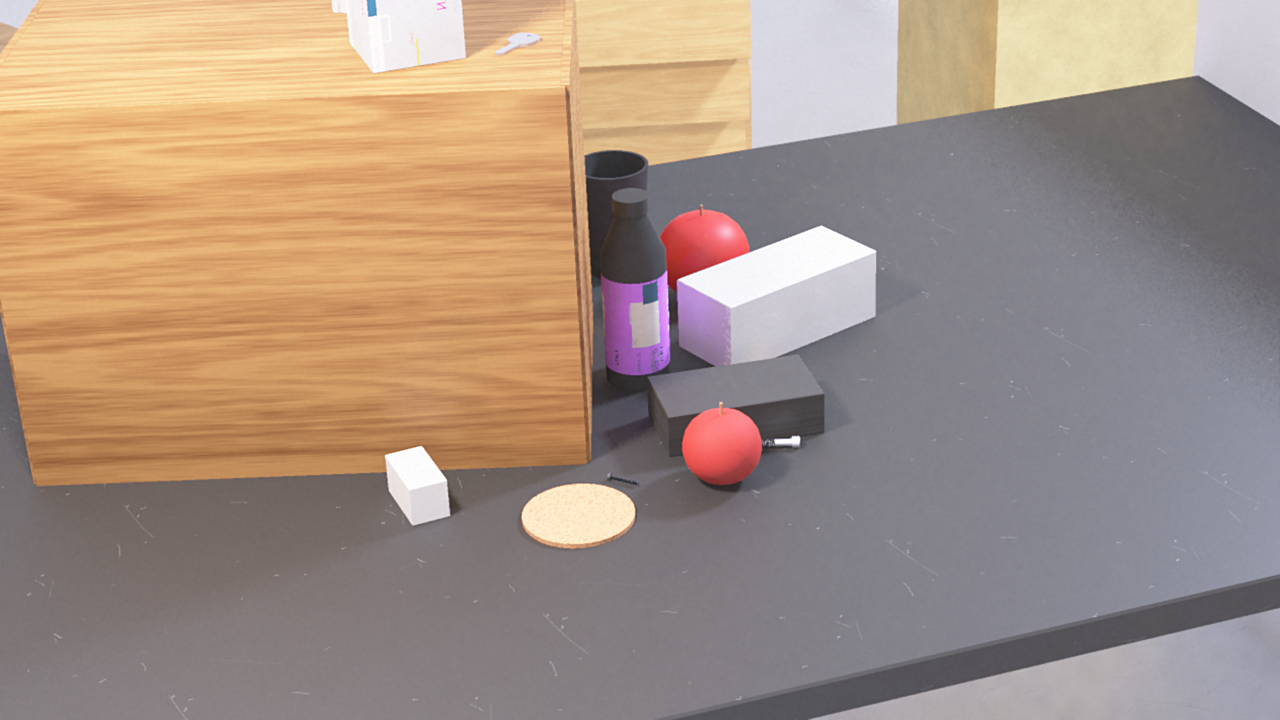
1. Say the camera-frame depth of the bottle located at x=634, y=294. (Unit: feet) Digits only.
6
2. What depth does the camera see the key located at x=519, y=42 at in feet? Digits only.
6
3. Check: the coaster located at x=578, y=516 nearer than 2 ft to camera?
No.
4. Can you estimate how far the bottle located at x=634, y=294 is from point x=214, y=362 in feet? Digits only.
1
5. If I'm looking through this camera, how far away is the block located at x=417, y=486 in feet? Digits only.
5
